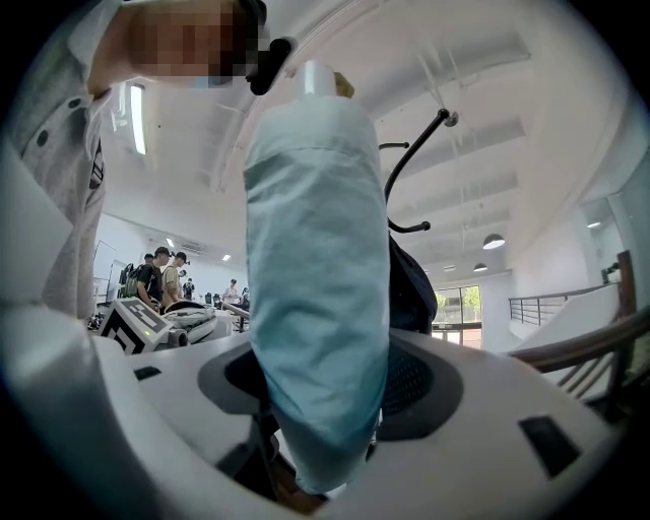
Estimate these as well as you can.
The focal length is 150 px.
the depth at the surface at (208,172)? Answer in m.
2.445

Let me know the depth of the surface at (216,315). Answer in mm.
1014

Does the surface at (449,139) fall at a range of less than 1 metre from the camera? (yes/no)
No.

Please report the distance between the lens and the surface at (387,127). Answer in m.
1.953

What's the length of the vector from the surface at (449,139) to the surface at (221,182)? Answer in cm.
450.1

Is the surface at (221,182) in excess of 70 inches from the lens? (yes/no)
Yes.

